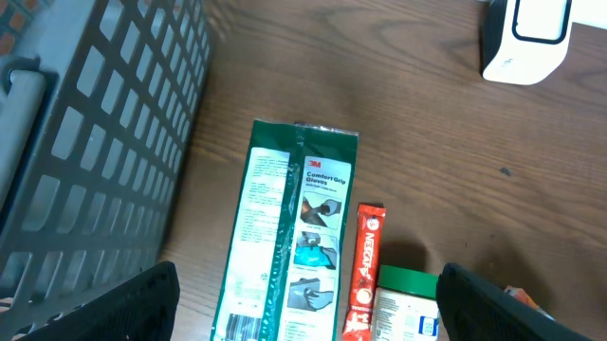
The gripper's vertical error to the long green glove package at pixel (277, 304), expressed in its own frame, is 21.1 cm down.
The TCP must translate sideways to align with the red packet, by 8.3 cm to the right.
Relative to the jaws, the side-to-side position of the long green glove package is 3.1 cm to the left.
